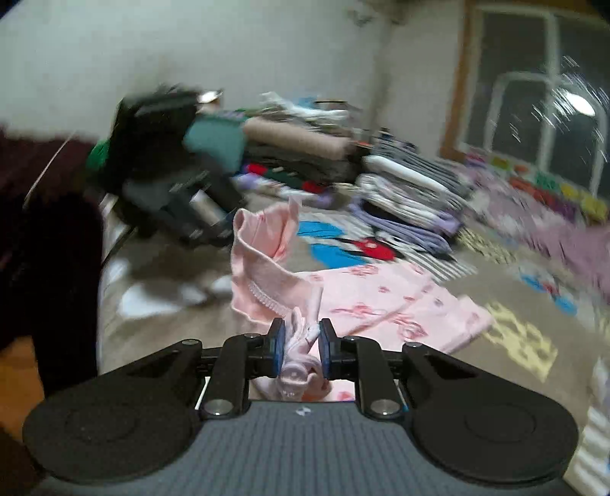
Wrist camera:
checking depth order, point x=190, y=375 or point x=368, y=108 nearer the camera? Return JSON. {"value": "point x=190, y=375"}
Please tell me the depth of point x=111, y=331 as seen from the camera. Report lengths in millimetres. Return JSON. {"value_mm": 192}
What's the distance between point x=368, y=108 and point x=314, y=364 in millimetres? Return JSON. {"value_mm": 2515}
